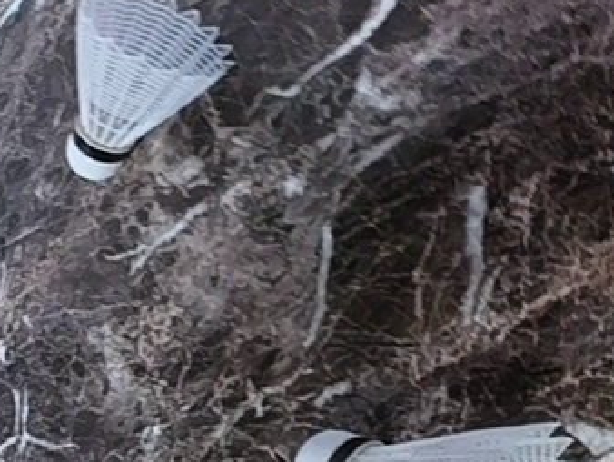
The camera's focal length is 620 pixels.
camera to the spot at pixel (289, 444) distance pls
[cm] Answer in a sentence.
The spot at pixel (289, 444) is at a depth of 20.8 cm.

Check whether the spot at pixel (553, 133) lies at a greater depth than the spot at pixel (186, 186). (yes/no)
No.

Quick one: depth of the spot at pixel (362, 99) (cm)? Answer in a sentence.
The spot at pixel (362, 99) is at a depth of 21.0 cm.

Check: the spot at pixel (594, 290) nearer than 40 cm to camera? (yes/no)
Yes.

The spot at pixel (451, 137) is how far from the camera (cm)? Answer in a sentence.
Looking through the camera, the spot at pixel (451, 137) is about 19.2 cm away.

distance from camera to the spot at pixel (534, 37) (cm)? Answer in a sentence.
The depth at the spot at pixel (534, 37) is 18.0 cm.

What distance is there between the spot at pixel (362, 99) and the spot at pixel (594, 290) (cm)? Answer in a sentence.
The 3D distance between the spot at pixel (362, 99) and the spot at pixel (594, 290) comes to 10.0 cm.

